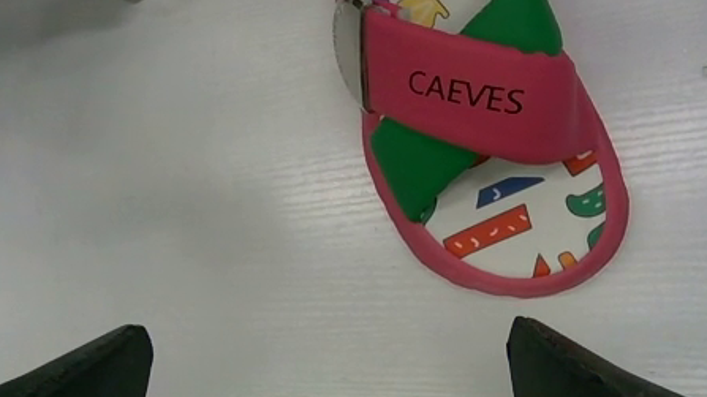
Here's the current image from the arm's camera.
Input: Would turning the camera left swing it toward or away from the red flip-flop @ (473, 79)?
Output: away from
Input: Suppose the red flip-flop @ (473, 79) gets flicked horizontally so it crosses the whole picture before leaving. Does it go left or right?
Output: left
